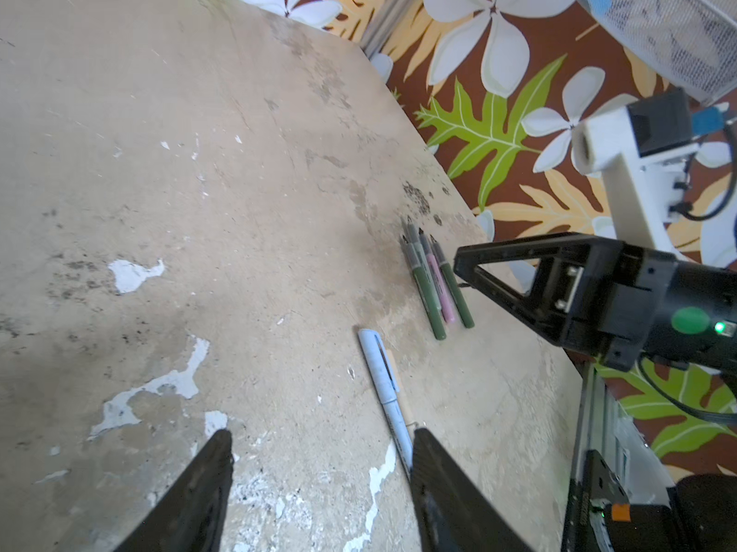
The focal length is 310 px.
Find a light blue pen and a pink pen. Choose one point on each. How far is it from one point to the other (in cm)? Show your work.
Light blue pen: at (381, 369), depth ~ 25.4 cm
Pink pen: at (446, 301), depth ~ 36.8 cm
Offset across the image ~ 10.6 cm
Depth offset = 36.8 - 25.4 = 11.4 cm
Straight-line distance = sqrt(offset across the image**2 + depth offset**2) = sqrt(10.6**2 + 11.4**2) = 15.6 cm
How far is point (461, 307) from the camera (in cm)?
38.1
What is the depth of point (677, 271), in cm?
18.2
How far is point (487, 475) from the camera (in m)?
0.287
